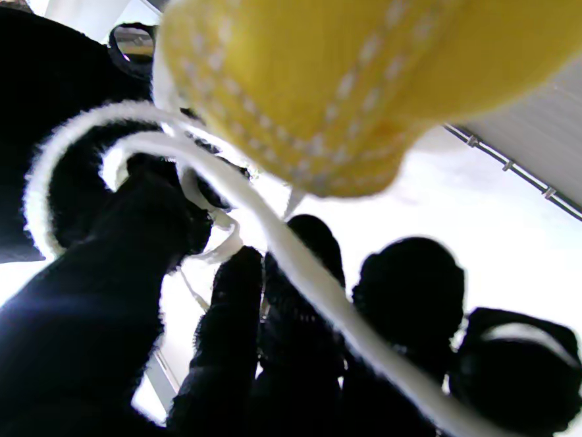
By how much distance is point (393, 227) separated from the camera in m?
0.451

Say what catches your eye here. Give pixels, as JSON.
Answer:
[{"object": "yellow shoe", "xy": [353, 54]}]

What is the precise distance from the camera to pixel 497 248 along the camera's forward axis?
388mm

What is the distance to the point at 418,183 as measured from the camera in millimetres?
446

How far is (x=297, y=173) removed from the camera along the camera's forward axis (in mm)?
79

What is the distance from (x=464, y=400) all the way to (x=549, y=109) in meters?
0.175

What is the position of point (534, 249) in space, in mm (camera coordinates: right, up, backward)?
(257, -33, -370)

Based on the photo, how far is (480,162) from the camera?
1.352 ft

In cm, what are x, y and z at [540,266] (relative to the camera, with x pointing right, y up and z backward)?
(25.9, -5.0, -36.4)

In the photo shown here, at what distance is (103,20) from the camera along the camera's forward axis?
775mm

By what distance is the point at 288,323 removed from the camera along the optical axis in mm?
93

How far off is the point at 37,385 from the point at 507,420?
0.076 metres

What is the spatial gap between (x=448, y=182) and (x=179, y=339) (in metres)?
0.450

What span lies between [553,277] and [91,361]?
42.5 cm

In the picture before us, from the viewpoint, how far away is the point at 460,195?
41.9 cm
